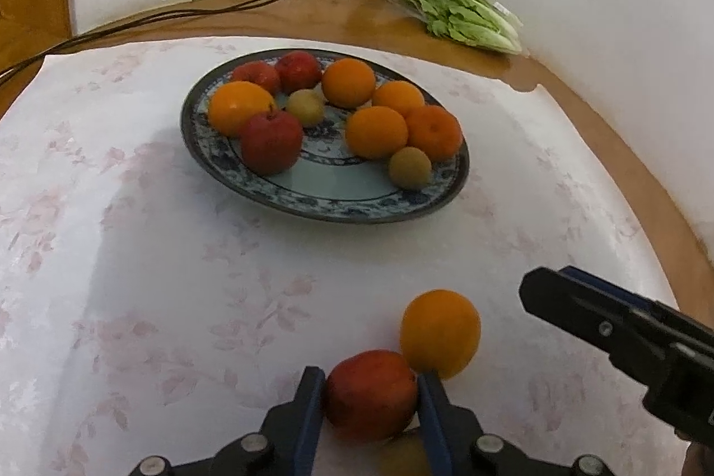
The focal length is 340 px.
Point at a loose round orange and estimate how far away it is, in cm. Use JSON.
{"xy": [441, 333], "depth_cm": 12.4}
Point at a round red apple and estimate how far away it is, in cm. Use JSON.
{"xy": [371, 392], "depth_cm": 10.5}
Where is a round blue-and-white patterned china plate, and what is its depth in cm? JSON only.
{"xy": [325, 197], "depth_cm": 16.5}
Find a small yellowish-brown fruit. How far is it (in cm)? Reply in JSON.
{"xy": [405, 461], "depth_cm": 10.7}
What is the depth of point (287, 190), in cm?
16.1
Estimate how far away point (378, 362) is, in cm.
11.3
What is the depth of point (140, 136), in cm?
15.7
